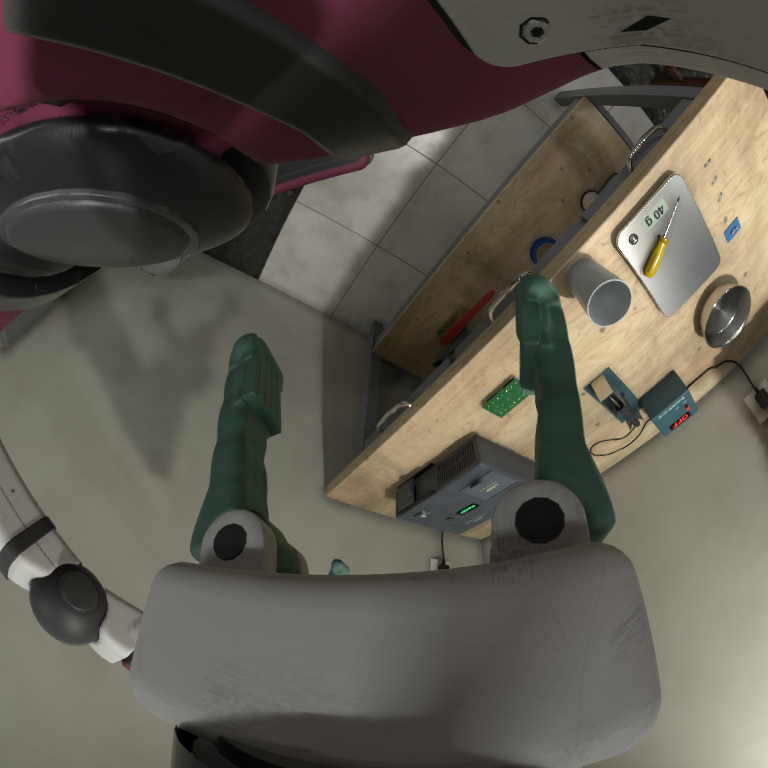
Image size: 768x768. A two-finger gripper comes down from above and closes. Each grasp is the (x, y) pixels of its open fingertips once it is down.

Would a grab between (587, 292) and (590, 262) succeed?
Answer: No

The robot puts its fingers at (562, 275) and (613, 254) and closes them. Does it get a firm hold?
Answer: No

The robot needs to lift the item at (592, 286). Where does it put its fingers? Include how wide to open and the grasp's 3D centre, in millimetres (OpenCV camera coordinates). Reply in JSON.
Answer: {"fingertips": [[570, 297], [609, 261]], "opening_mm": 78, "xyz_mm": [282, -143, 387]}

